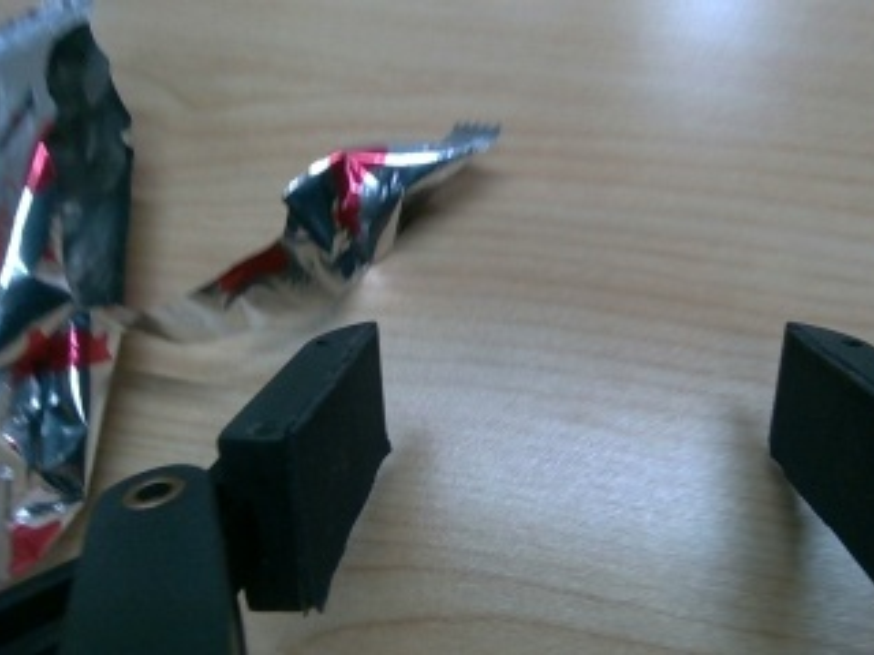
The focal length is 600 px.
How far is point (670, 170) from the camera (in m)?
0.145
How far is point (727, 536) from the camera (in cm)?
10.4
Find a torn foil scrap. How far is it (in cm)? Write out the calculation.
Position in the image: (345, 197)
Edges: (284, 189), (360, 275)
Apparent size = √((360 − 284)² + (275 − 189)²) = 115 px
True size ≈ 2.3 cm
Depth = focal length × true size ÷ apparent size = 600 × 2.3 ÷ 115 = 12.0 cm
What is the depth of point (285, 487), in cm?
6.5
